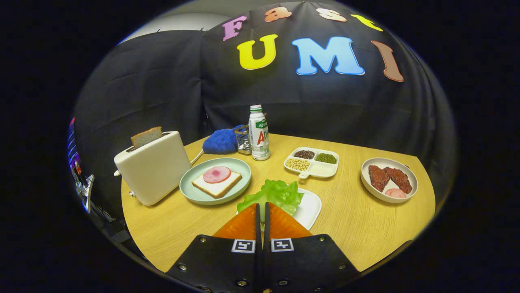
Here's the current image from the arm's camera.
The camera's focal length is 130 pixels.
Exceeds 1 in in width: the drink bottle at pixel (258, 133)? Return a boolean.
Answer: true
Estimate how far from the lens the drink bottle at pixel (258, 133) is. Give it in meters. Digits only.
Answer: 0.424
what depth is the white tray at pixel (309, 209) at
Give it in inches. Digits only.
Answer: 9.3
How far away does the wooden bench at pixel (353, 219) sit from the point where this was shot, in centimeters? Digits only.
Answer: 19.0
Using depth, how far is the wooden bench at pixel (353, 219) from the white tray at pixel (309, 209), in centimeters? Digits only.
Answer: 10.5
